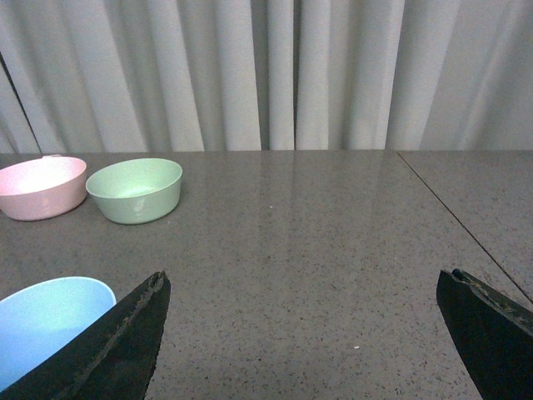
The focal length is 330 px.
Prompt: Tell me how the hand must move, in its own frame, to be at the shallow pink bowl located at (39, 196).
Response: left 11.3 in, down 4.9 in, forward 10.9 in

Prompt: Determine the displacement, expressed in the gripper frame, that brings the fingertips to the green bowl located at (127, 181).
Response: left 8.4 in, down 5.6 in, forward 14.0 in

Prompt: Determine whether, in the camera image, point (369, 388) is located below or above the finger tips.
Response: below

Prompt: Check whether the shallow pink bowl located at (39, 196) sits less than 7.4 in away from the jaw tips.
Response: no

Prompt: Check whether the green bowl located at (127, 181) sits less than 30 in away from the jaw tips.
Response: yes

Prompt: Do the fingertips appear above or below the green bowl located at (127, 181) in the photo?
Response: below

